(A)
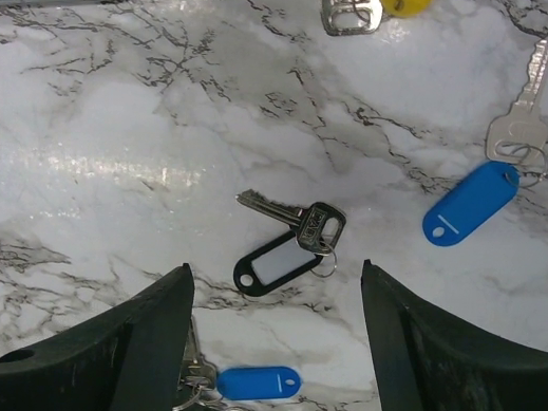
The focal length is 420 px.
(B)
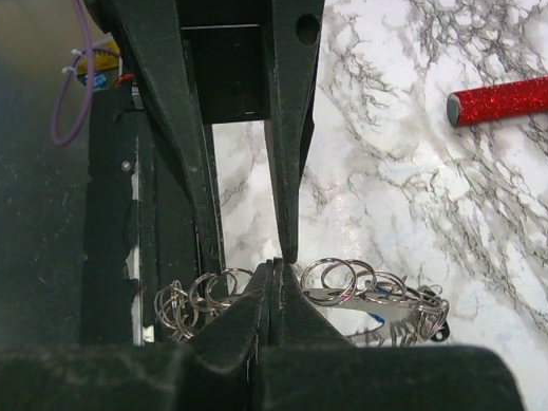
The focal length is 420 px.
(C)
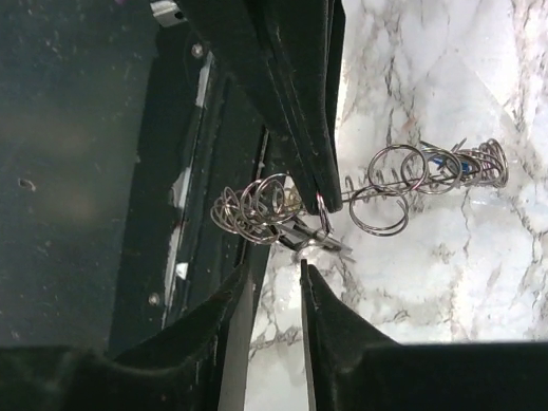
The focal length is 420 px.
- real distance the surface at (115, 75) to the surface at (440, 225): 13.2 inches
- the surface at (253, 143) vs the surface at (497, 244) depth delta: 2.6 inches
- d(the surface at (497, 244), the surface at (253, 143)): 8.6 inches
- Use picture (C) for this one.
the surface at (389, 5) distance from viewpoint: 13.0 inches
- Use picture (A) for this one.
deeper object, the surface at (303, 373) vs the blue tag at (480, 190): the surface at (303, 373)
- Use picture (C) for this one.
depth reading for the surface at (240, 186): 14.9 inches
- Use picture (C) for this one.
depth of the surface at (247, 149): 14.8 inches
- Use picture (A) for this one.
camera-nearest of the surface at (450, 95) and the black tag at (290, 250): the surface at (450, 95)
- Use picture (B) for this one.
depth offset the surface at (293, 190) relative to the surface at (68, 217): -13.3 inches
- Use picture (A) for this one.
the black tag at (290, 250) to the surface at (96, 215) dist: 3.9 inches
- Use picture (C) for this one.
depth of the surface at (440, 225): 12.6 inches
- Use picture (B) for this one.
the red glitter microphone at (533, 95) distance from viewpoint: 17.6 inches
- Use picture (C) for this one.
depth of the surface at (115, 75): 16.5 inches
